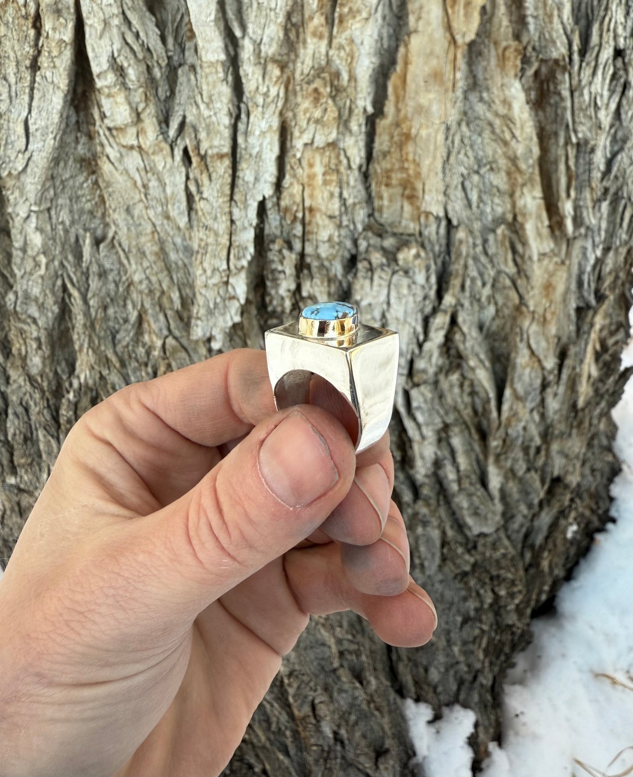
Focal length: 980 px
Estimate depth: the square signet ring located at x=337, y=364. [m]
0.210m
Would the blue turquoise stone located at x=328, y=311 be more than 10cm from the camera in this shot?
yes
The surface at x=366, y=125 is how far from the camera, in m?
0.294m
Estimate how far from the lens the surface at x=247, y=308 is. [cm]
31.9cm
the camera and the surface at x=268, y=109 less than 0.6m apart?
yes
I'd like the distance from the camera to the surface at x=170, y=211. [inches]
12.1in
